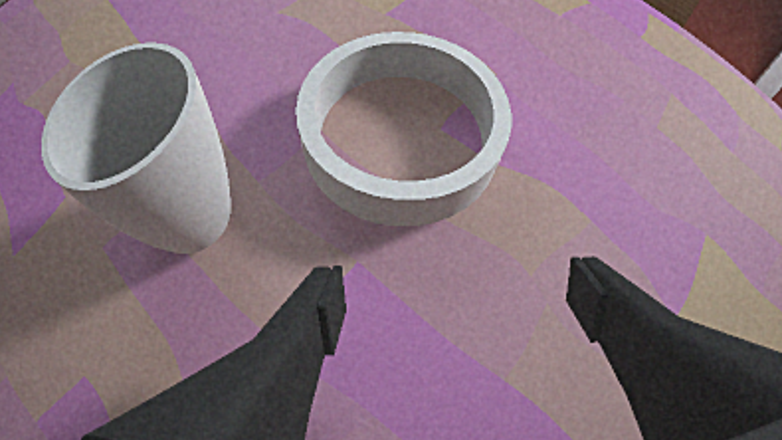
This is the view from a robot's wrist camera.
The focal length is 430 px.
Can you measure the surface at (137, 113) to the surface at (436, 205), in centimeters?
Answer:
12.3 centimetres
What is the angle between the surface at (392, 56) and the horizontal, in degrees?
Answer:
90 deg
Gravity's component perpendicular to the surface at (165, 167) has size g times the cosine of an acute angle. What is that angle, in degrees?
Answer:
90 deg
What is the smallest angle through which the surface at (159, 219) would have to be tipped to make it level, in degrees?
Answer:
85 deg
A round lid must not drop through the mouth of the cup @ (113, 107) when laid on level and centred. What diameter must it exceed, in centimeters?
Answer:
5.2 centimetres
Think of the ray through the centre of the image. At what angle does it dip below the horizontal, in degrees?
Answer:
65 deg
